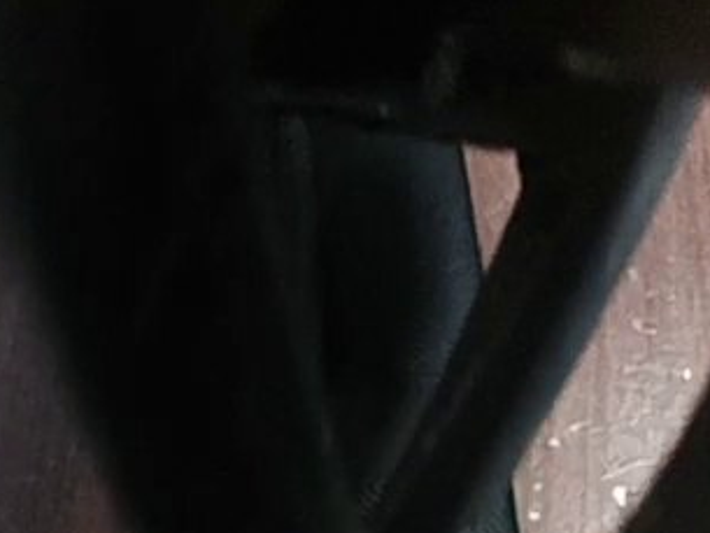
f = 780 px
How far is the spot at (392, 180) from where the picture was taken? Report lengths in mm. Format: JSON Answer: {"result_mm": 144}
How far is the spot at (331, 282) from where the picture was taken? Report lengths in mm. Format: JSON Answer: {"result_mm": 135}
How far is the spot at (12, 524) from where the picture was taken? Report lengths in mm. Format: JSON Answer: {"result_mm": 117}
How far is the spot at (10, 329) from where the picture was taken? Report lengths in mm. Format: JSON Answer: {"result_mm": 136}
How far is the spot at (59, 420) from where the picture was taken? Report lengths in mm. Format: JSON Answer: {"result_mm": 127}
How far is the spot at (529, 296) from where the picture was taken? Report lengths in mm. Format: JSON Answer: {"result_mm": 82}
